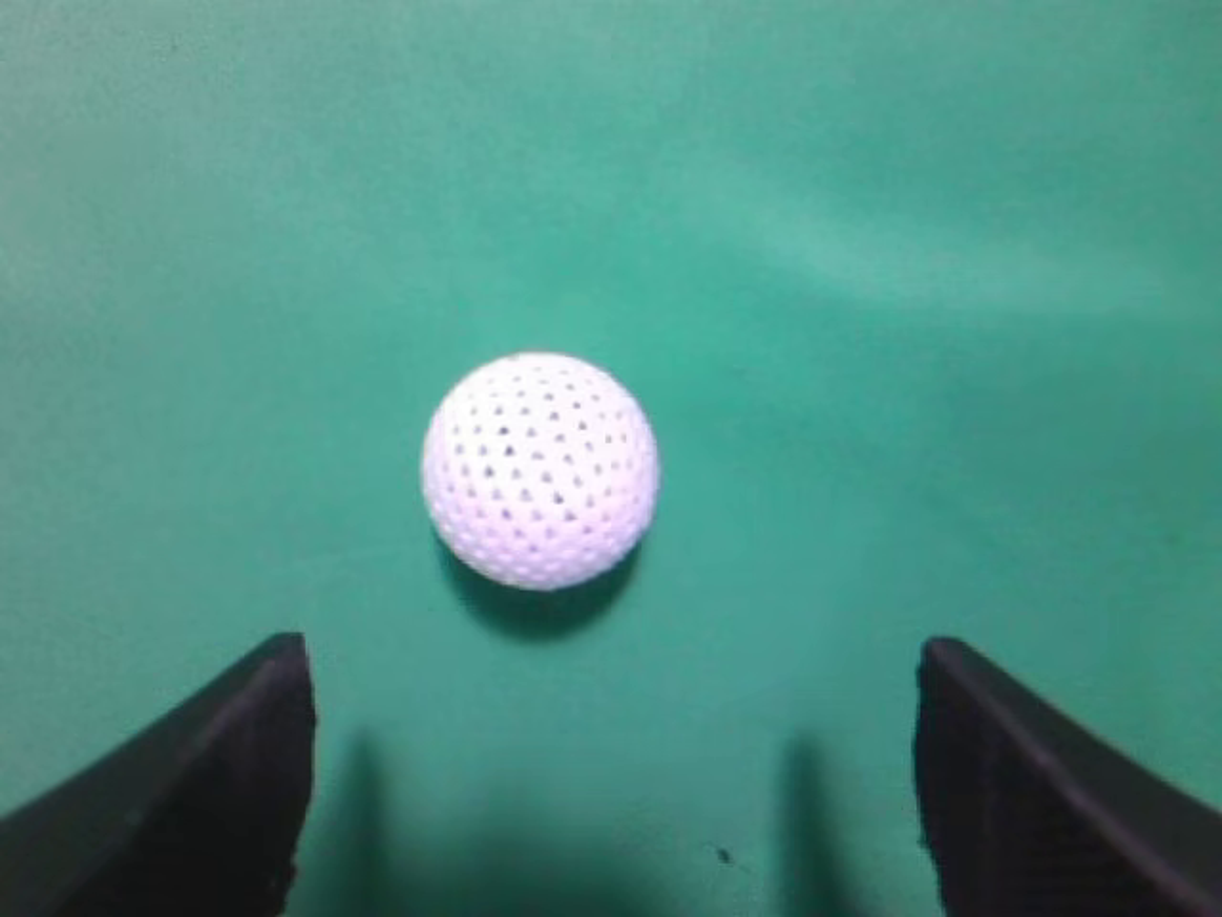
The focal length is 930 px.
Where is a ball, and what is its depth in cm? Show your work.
Location: (541, 472)
Endpoints: (422, 470), (659, 470)
Apparent span = 659 - 422 = 237 px
Actual span ~ 3.8 cm
Depth = focal length * actual span / apparent span = 930 * 3.8 / 237 = 14.9 cm
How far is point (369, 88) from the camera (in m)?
0.166
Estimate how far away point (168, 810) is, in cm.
8.1
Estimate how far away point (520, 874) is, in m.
0.209
